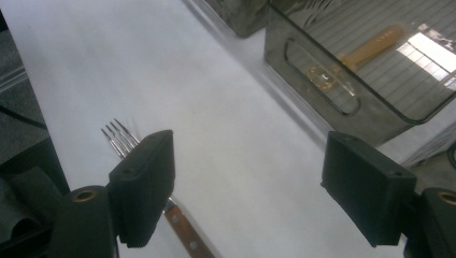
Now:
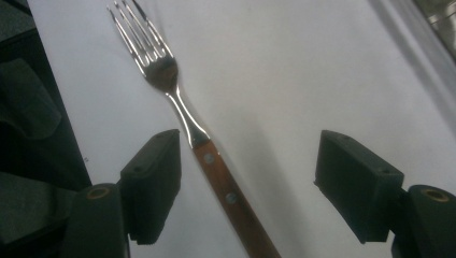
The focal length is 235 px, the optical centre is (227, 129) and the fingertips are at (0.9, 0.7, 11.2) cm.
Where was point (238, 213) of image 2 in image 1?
[200, 255]
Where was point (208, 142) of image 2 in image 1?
[174, 206]
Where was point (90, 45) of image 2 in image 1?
[91, 154]
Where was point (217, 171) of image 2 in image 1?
[182, 227]
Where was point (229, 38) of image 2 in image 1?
[183, 133]
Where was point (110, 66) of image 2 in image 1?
[105, 165]
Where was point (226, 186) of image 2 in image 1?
[189, 237]
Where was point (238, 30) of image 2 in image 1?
[188, 127]
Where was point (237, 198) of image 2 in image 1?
[198, 244]
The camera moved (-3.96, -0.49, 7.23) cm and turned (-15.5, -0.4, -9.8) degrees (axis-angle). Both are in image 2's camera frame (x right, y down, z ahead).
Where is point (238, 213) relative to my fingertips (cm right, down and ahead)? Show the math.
Match in image 1: (200, 255)
Lens distortion: small
With the camera's turn undone = (200, 255) rotated by (15.5, 0.4, 9.8) degrees = (190, 177)
Parallax in x = 190 − 238 = -48 px
Pixels from centre = 190 − 227 = -37 px
Depth = (focal length × move right − pixels from centre × move ahead) / parallax = (235 × (-3.96) − (-37) × 7.23) / (-48) = (-930.6 − (-267.51)) / (-48) = -663.09 / (-48) = 13.8 cm
Right of the camera = (x − centre x) × depth / focal length = (238 − 227) × 13.8 / 235 = 0.6 cm
Down from the camera = (y − centre y) × depth / focal length = (213 − 129) × 13.8 / 235 = 4.9 cm
Offset = (right, down, depth) − fingertips = (0.6, 4.9, 13.8) − (0.9, 0.7, 11.2) = (-0.3, 4.2, 2.6) cm
Between the fingers? no
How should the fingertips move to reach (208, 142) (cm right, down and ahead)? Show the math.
Match in image 1: (174, 206)
Lens distortion: small
With the camera's turn undone = (174, 206) rotated by (15.5, 0.4, 9.8) degrees = (172, 131)
Parallax in x = 172 − 208 = -36 px
Pixels from centre = 172 − 227 = -55 px
Depth = (focal length × move right − pixels from centre × move ahead) / parallax = (235 × (-3.96) − (-55) × 7.23) / (-36) = (-930.6 − (-397.65)) / (-36) = -532.95 / (-36) = 14.8 cm
Right of the camera = (x − centre x) × depth / focal length = (208 − 227) × 14.8 / 235 = -1.2 cm
Down from the camera = (y − centre y) × depth / focal length = (142 − 129) × 14.8 / 235 = 0.8 cm
Offset = (right, down, depth) − fingertips = (-1.2, 0.8, 14.8) − (0.9, 0.7, 11.2) = (-2.1, 0.1, 3.6) cm
Between the fingers? no
